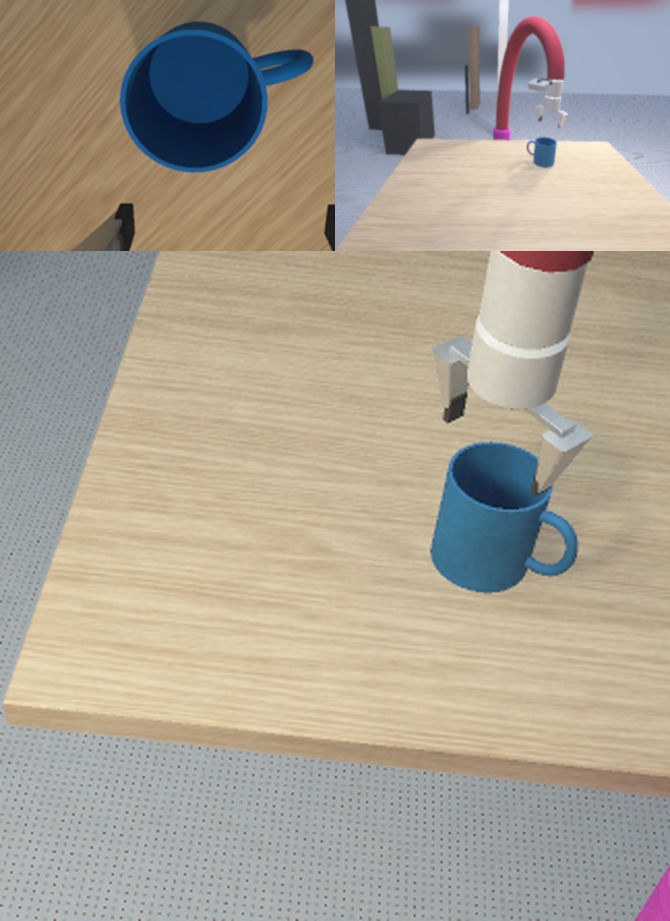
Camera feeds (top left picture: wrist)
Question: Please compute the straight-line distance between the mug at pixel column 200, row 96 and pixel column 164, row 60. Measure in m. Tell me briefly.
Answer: About 0.040 m apart.

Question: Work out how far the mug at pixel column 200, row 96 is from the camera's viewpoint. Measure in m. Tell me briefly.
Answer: About 0.302 m.

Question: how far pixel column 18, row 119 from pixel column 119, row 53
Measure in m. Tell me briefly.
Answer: Roughly 0.103 m.

